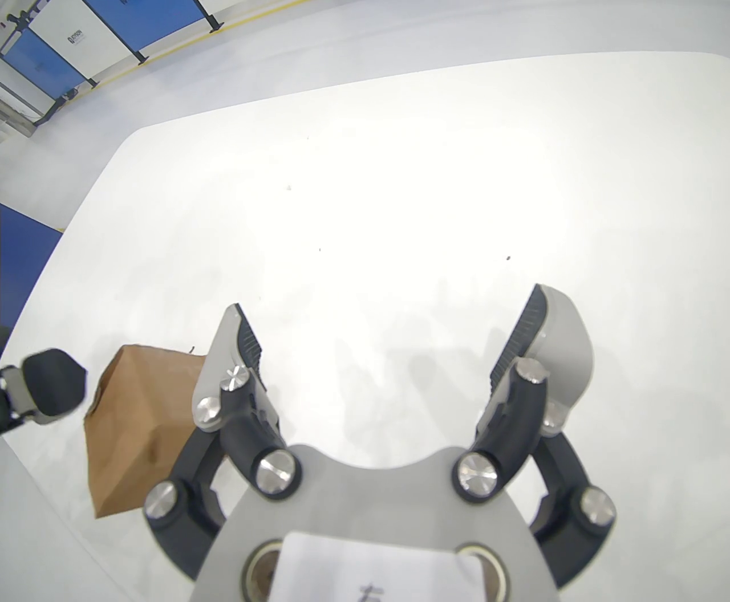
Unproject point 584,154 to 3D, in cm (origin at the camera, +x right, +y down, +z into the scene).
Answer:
(18.1, -11.5, 22.9)

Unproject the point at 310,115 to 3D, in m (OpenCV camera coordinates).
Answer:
(-0.084, -0.238, 0.369)

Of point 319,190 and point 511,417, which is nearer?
point 511,417

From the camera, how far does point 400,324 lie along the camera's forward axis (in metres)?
0.220

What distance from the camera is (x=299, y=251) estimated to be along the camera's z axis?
28.1cm

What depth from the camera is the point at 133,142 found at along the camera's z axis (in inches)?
20.96

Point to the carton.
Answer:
(140, 422)

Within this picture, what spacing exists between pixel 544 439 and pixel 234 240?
33.3cm

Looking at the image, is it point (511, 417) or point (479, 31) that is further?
point (479, 31)

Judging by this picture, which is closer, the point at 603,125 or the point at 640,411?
the point at 640,411

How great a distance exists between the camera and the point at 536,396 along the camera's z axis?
7.5 cm

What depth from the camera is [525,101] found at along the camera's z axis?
270mm

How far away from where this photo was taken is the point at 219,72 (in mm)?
2210

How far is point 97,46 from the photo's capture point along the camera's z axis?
2963mm

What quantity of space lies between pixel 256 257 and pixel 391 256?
0.151 meters

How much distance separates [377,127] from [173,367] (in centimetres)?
31.6

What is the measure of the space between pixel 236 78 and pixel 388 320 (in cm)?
270.8

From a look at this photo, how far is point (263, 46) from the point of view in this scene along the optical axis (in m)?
2.166
